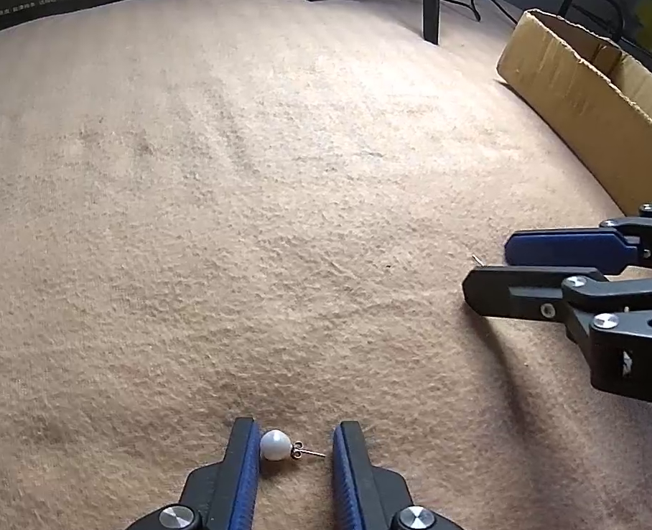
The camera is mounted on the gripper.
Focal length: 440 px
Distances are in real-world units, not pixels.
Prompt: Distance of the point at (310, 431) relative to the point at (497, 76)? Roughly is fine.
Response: 33 centimeters

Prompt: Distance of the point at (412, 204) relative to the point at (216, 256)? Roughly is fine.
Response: 9 centimeters

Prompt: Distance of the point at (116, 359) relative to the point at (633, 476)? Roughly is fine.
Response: 20 centimeters

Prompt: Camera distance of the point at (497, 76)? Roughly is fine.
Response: 33 centimeters

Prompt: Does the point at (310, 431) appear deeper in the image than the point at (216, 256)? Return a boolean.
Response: false

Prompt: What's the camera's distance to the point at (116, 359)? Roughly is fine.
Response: 12 centimeters

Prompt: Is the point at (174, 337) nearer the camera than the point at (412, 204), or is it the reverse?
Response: the point at (174, 337)

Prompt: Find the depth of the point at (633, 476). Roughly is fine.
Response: 13 centimeters

